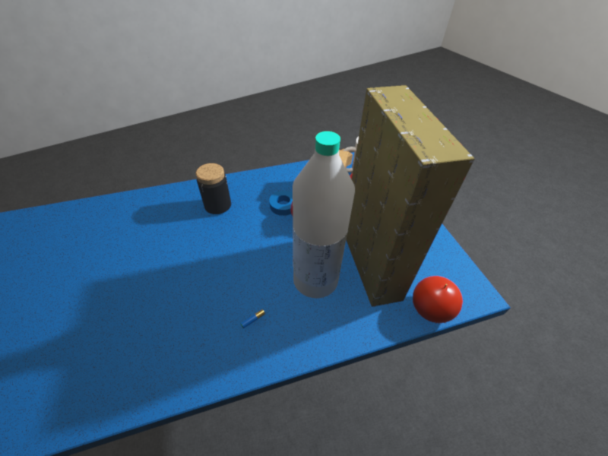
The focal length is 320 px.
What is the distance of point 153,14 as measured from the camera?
2.224m

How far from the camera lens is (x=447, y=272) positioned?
63.9 cm

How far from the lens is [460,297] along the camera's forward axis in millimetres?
531

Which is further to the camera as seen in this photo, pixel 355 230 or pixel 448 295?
pixel 355 230

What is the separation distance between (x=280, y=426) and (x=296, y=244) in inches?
39.65

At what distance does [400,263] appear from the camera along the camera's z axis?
1.611ft

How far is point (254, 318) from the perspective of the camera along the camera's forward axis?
0.555 metres

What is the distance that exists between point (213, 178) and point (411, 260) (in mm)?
417

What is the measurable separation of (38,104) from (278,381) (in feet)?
8.834

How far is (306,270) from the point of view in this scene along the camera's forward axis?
1.761ft

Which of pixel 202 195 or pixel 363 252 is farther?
pixel 202 195

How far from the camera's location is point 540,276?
1.691 meters

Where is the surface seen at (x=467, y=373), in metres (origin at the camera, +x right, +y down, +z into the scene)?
(0.692, 0.615, 1.350)

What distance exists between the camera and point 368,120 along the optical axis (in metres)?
0.482

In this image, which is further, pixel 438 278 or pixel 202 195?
pixel 202 195

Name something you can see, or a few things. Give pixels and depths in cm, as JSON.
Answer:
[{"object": "jar", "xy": [213, 188], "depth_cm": 67.2}, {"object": "bottle", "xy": [321, 218], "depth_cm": 43.6}, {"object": "box", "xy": [400, 190], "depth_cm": 41.1}]

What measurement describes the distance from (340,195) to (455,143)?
15.0 cm

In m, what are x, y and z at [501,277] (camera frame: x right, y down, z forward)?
(1.040, 0.262, 1.680)
